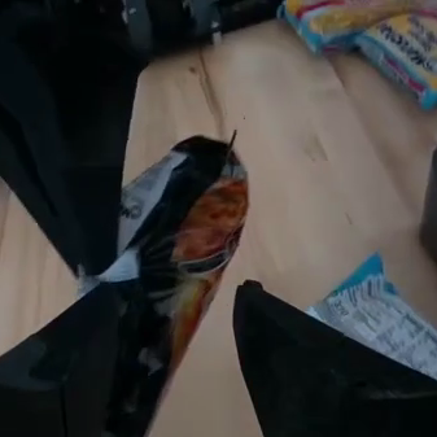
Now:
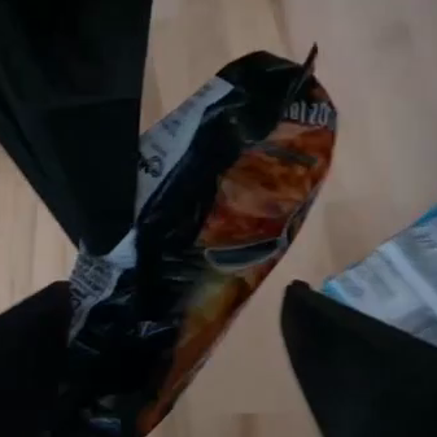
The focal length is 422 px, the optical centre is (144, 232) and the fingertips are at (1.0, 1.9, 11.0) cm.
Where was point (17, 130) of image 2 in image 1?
[36, 182]
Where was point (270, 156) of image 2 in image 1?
[215, 197]
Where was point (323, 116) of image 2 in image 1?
[240, 173]
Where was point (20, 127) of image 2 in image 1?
[39, 180]
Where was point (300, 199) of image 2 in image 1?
[234, 225]
